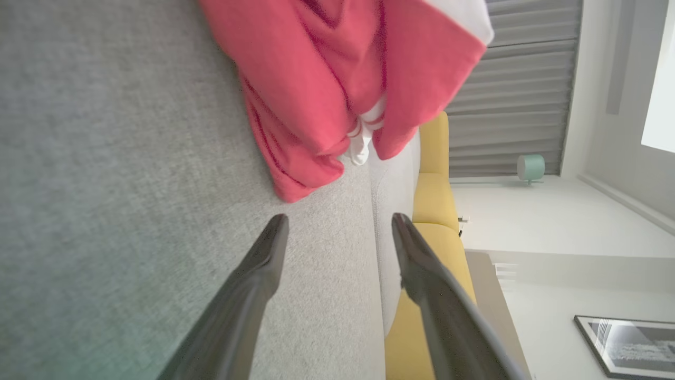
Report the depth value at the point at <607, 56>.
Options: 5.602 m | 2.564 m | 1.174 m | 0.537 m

2.564 m

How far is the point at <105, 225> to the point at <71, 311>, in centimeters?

2.8 cm

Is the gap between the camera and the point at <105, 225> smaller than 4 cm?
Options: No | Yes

No

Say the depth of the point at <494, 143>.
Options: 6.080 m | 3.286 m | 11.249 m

3.286 m

